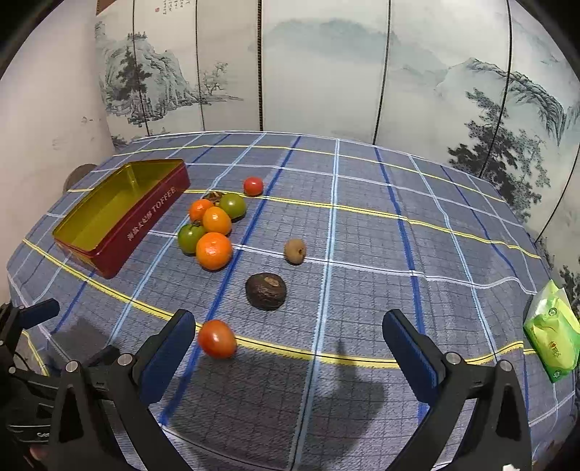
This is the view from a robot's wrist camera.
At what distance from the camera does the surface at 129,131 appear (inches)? 47.3 inches
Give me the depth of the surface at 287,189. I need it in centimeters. 35.6 centimeters
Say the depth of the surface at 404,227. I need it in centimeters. 29.5 centimeters
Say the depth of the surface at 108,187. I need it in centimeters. 33.1 centimeters
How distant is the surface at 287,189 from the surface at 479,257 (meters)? 0.336 meters
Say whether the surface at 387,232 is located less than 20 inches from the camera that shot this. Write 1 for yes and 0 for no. 1
